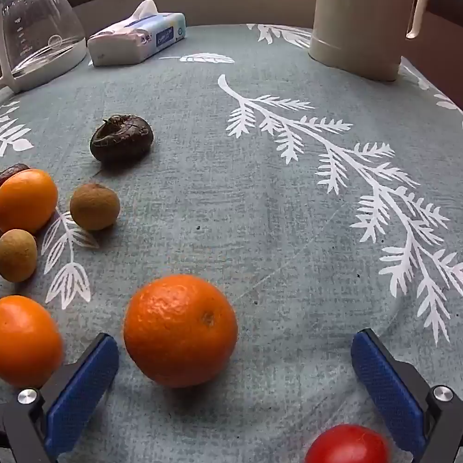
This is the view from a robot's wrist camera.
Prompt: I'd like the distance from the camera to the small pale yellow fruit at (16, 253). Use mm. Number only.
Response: 114

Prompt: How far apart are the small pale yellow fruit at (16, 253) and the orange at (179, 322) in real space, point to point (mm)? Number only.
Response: 101

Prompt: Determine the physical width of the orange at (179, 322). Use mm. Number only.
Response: 38

